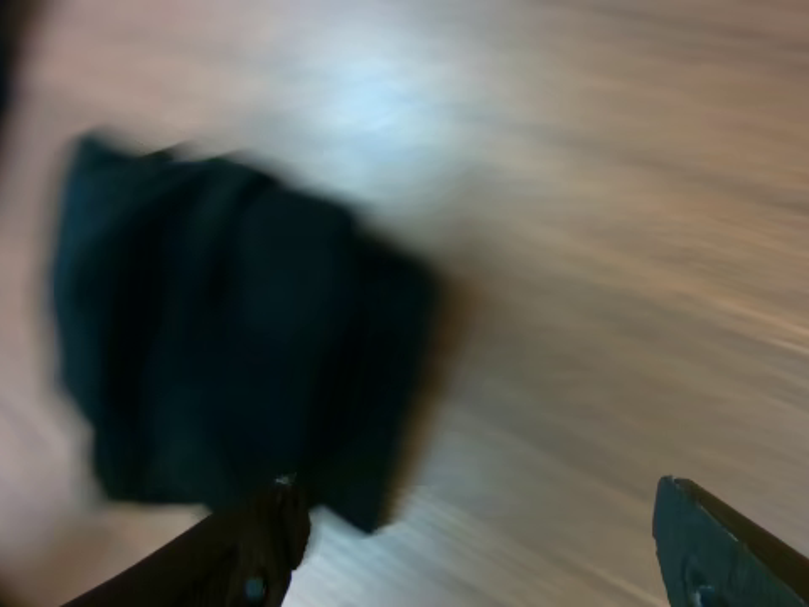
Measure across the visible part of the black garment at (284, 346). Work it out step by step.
Actual span ≈ 16.7 cm
Opposite edges: (55, 311), (418, 367)
Span in pixels = sqrt((418 - 55)^2 + (367 - 311)^2) = 367 px
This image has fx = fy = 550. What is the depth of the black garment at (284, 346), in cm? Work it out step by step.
Depth = focal length * actual span / span in pixels = 550 * 16.7 / 367 = 25.0 cm
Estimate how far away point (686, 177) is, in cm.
23.2
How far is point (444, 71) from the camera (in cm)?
27.5
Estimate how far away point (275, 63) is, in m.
0.314
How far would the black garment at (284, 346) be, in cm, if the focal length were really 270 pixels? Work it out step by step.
Depth = focal length * actual span / span in pixels = 270 * 16.7 / 367 = 12.3 cm
